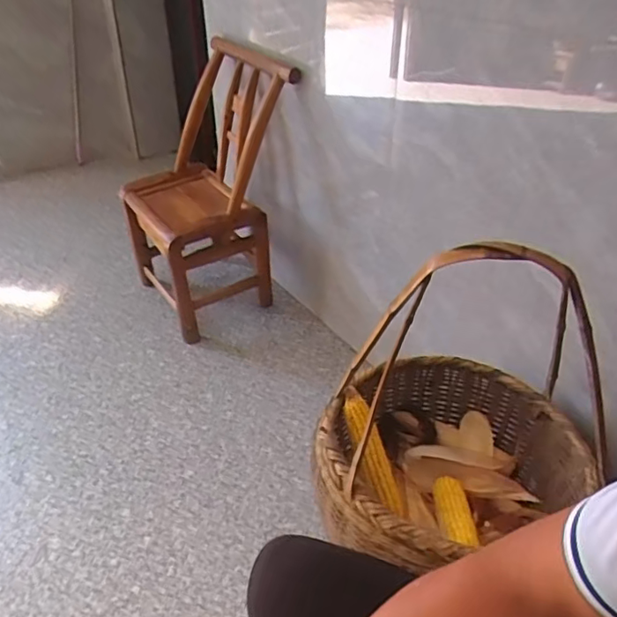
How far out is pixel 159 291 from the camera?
4.938 feet

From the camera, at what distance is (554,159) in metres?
0.740

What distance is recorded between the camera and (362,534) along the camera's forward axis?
27.79 inches

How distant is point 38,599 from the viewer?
89.5 cm

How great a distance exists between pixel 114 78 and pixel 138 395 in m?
1.297

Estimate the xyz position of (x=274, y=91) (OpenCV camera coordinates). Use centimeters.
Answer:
(-7.3, -46.8, 120.9)

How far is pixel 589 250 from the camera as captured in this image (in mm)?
790

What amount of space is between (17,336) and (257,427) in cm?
67.2

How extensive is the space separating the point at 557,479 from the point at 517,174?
1.565ft

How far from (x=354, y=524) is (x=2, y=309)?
3.870ft

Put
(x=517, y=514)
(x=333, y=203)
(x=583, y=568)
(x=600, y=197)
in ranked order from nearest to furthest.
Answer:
(x=583, y=568) → (x=600, y=197) → (x=517, y=514) → (x=333, y=203)

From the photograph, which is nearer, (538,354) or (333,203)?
(538,354)

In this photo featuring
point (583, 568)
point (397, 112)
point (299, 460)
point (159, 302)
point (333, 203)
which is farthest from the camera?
point (159, 302)

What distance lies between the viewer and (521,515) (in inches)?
34.19

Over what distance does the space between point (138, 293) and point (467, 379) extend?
0.955m

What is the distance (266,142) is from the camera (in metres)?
1.357

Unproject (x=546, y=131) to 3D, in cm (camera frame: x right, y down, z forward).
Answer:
(32.1, -23.9, 75.9)

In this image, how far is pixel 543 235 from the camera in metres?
0.784

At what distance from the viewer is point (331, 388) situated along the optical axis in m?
1.291

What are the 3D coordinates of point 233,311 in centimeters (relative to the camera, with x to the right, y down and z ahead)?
(-20.2, 0.8, 150.7)

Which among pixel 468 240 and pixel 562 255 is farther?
pixel 468 240

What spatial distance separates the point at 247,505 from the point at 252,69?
902 mm

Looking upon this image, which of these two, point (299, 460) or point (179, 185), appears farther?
point (179, 185)
